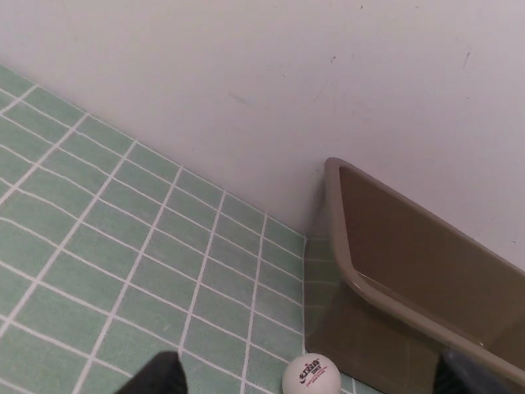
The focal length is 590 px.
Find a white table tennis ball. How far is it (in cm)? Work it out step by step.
Position in the image: (311, 376)
Edge pixels: (282, 383), (340, 383)
Size in the image = 340 - 282 = 58 px
Physical size ≈ 3.8 cm
Depth = focal length * physical size / size in the image = 590 * 3.8 / 58 = 38.7 cm
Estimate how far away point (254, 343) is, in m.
0.43
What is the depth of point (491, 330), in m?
0.66
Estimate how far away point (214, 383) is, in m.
0.38
